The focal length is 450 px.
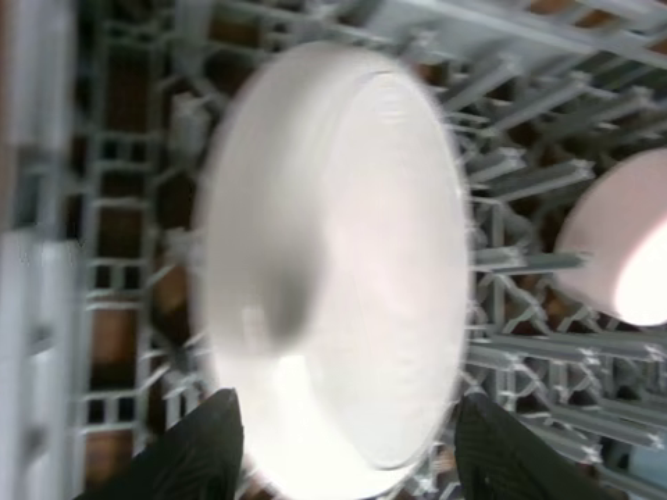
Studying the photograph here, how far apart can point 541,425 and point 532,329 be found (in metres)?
0.070

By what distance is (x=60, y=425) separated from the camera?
188 mm

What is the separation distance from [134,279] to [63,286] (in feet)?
0.171

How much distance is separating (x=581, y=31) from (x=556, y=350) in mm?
212

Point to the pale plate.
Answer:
(341, 264)

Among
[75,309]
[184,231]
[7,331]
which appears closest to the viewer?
[7,331]

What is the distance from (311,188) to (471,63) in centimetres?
24.4

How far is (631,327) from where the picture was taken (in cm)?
36.4

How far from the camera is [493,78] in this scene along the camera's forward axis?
288 mm

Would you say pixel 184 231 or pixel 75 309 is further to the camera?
pixel 184 231

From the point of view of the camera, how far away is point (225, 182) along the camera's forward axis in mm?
126

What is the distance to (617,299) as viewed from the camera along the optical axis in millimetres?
271

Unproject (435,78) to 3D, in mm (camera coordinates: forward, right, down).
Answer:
(315, 72, -121)

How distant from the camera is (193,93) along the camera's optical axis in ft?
0.860

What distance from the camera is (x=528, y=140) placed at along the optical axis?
13.53 inches

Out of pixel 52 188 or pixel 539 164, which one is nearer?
pixel 52 188

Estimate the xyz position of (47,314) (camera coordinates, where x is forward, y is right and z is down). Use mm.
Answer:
(181, -113, 26)

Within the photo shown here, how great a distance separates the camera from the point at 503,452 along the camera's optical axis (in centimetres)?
6.9
